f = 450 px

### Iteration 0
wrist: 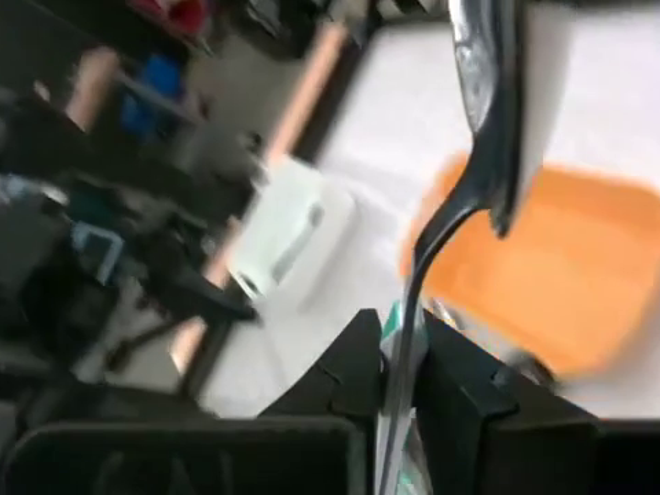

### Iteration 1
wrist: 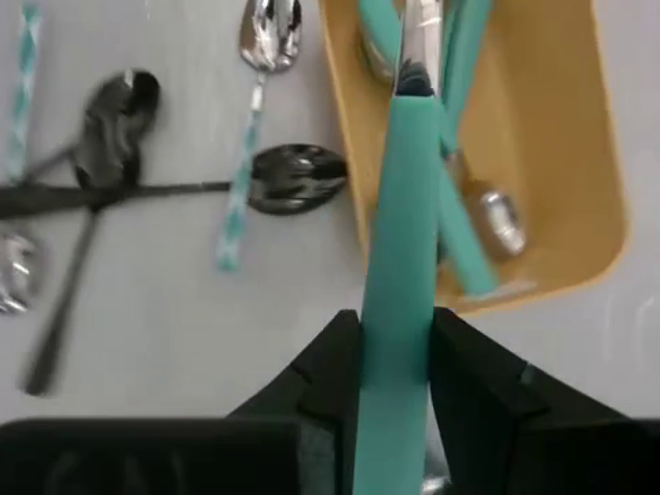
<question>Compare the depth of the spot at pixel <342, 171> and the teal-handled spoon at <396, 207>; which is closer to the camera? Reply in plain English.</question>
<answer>Closer: the teal-handled spoon at <396, 207></answer>
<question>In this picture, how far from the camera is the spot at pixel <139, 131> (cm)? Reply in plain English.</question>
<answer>Close to 26.0 cm.</answer>
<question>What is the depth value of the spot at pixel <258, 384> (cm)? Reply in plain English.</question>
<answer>It's roughly 28.5 cm from the lens.</answer>

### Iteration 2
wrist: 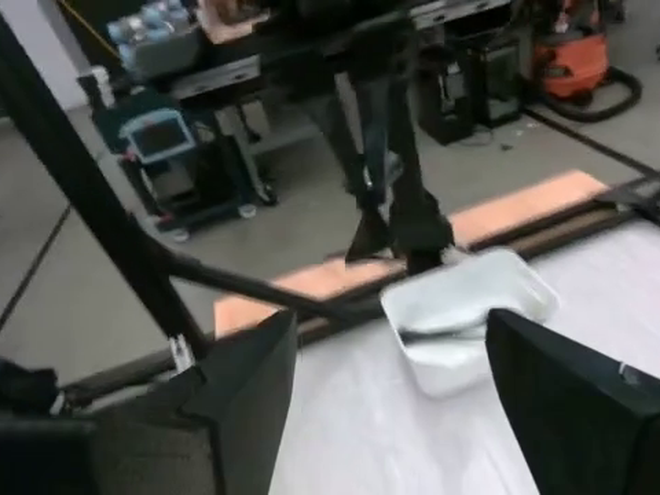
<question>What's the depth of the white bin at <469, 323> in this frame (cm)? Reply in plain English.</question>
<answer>61.0 cm, roughly.</answer>

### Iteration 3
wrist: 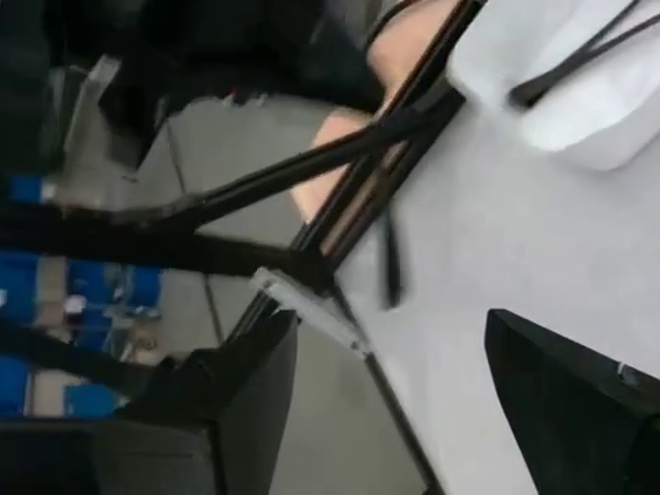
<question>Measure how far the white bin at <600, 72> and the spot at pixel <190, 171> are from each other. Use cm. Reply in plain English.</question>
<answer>The distance is about 316.9 cm.</answer>
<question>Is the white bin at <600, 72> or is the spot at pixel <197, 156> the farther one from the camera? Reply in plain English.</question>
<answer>The spot at pixel <197, 156> lies farther out.</answer>
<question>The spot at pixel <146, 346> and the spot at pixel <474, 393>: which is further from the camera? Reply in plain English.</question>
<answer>The spot at pixel <146, 346>.</answer>
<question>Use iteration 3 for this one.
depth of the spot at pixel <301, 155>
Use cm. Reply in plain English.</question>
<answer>Around 41.3 cm.</answer>

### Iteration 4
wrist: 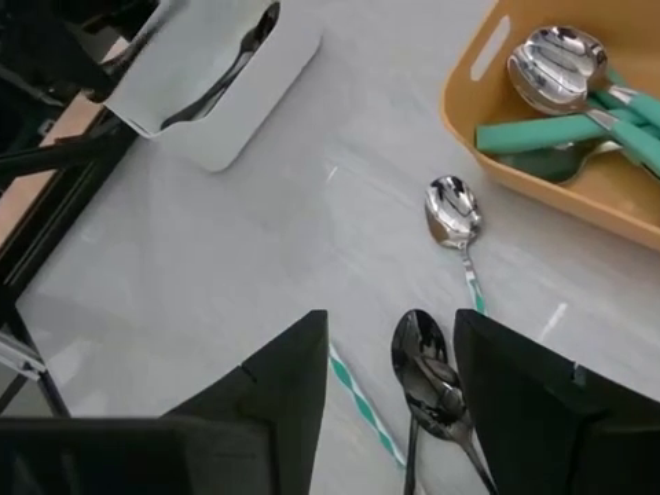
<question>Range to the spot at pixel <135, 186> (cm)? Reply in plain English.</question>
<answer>It's roughly 50.0 cm from the lens.</answer>
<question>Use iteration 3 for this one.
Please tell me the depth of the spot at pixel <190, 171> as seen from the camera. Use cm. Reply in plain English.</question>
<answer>The camera is 322.9 cm from the spot at pixel <190, 171>.</answer>
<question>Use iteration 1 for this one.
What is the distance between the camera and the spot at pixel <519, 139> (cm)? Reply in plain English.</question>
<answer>About 29.2 cm from the camera.</answer>
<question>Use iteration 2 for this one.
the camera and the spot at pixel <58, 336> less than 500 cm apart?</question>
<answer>yes</answer>
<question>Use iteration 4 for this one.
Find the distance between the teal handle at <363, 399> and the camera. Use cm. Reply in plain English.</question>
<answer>Approximately 30.1 cm.</answer>
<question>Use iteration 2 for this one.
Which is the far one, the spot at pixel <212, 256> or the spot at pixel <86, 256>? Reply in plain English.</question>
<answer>The spot at pixel <86, 256> is more distant.</answer>
